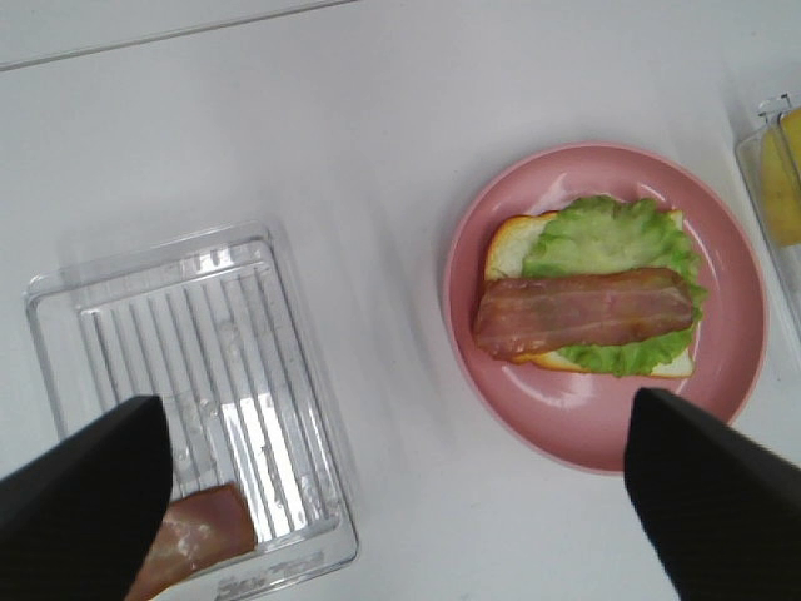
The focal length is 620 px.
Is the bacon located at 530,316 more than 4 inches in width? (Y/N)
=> N.
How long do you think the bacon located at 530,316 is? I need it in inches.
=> 5.3 inches.
